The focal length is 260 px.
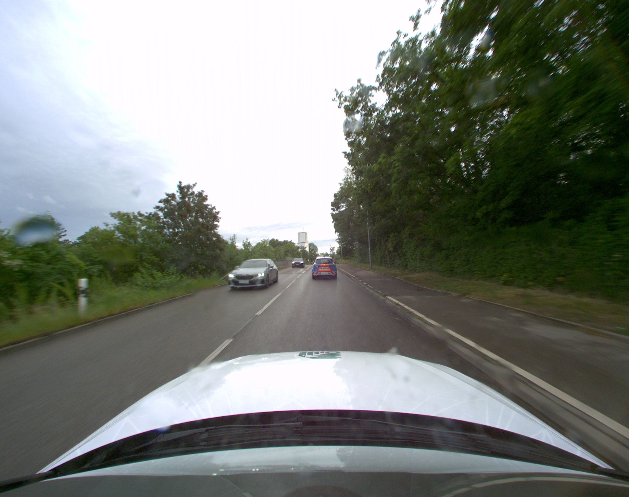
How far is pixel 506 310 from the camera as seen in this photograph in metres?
5.91

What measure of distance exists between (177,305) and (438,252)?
12309 millimetres

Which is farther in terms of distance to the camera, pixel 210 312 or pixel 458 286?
pixel 458 286

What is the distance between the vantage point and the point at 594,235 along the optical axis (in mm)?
6008

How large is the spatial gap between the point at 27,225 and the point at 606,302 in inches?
752

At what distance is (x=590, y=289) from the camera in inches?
243

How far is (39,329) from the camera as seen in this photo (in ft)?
17.1

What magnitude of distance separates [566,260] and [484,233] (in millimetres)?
4088

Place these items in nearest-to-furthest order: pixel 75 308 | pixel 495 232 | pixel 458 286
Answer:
pixel 75 308 < pixel 458 286 < pixel 495 232

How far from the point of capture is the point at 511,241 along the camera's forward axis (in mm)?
9208

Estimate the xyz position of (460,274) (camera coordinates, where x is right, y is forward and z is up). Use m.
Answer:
(6.73, 11.67, -1.19)

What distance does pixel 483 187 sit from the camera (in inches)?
387

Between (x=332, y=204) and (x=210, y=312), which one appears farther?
(x=332, y=204)

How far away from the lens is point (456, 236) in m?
12.6

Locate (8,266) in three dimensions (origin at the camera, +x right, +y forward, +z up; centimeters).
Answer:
(-1146, 964, -68)

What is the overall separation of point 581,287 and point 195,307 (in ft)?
35.7

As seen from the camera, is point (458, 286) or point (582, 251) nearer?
point (582, 251)

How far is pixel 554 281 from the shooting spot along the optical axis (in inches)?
283

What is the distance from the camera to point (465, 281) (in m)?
10.6

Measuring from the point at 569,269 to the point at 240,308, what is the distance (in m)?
9.18

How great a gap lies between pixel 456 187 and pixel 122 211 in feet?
58.0

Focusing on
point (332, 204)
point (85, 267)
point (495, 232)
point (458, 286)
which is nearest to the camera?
point (458, 286)

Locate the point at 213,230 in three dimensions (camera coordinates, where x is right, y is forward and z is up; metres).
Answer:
(-6.64, 16.83, 1.17)
